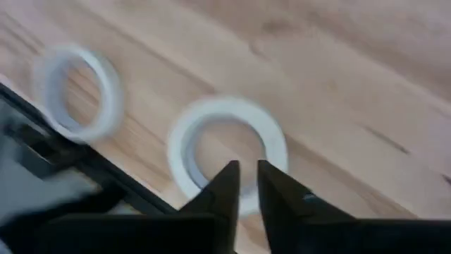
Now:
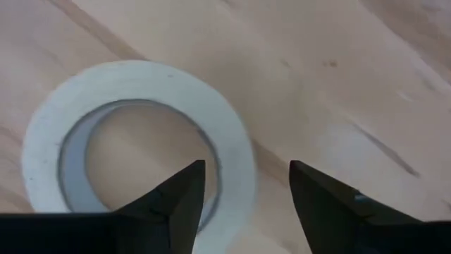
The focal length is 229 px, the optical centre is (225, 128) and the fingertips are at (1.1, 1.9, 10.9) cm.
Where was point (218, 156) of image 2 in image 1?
[264, 145]
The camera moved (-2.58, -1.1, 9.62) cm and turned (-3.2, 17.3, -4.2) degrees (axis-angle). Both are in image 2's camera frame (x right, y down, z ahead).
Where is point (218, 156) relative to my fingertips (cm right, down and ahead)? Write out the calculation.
Same point in image 1: (264, 145)
Lens distortion: small
With the camera's turn undone = (264, 145) rotated by (3.2, -17.3, 4.2) degrees = (193, 132)
Shift in x = 193 - 218 = -25 px
Pixels from centre = 193 - 225 = -32 px
Depth = (focal length * move right - pixels from centre * move ahead) / shift = (229 * (-2.58) - (-32) * 9.62) / (-25) = (-590.82 - (-307.84)) / (-25) = -282.98 / (-25) = 11.3 cm
Right of the camera = (x - centre x) * depth / focal length = (218 - 225) * 11.3 / 229 = -0.3 cm
Down from the camera = (y - centre y) * depth / focal length = (156 - 128) * 11.3 / 229 = 1.4 cm
Offset = (right, down, depth) - fingertips = (-0.3, 1.4, 11.3) - (1.1, 1.9, 10.9) = (-1.4, -0.5, 0.4) cm
Between the fingers? maybe
